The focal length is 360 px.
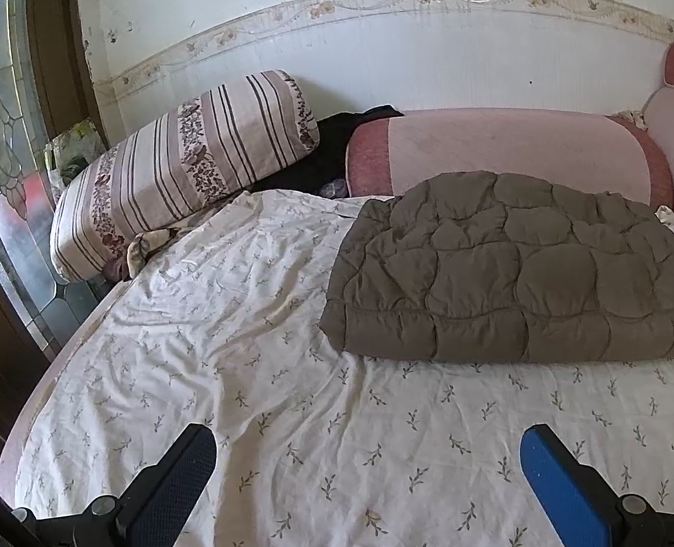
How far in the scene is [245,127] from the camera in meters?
0.742

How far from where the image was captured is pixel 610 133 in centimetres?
64.4

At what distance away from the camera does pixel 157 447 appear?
1.088 feet

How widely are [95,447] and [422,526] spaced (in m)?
0.384

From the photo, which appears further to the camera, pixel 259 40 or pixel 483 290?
pixel 259 40

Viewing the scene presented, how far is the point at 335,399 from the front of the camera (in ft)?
1.211

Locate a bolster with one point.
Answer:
[507, 147]

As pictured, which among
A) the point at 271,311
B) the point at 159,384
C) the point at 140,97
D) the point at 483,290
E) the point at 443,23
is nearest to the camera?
the point at 483,290

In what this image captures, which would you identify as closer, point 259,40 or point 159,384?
point 159,384

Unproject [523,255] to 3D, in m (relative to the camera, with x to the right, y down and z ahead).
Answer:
(0.212, -0.026, 0.375)

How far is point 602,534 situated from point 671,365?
1.447ft

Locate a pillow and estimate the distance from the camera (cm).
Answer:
[184,165], 74.4 cm

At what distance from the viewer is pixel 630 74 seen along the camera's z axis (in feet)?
2.287

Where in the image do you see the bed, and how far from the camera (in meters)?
(313, 458), 0.305 meters

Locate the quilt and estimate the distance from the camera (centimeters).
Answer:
[518,276], 35.6 centimeters

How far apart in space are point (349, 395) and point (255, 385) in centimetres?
11.3

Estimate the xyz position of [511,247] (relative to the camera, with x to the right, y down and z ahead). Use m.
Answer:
(0.202, -0.035, 0.385)

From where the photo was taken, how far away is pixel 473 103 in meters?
0.892

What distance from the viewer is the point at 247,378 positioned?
0.409 m

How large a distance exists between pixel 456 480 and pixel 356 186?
0.670 metres

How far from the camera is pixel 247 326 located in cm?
49.1
